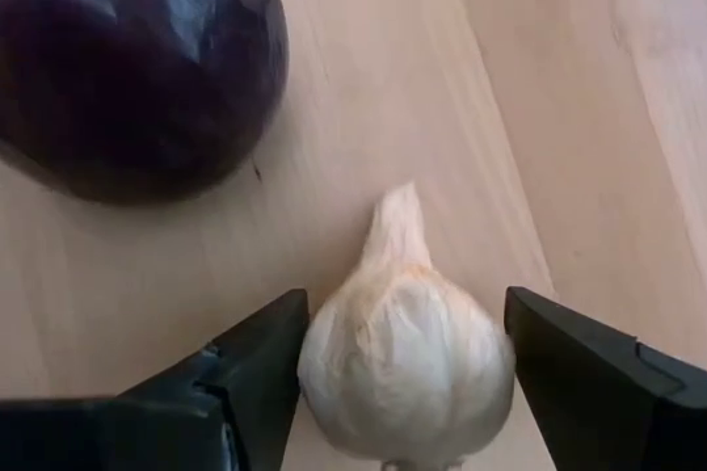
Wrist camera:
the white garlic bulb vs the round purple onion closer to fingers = the white garlic bulb
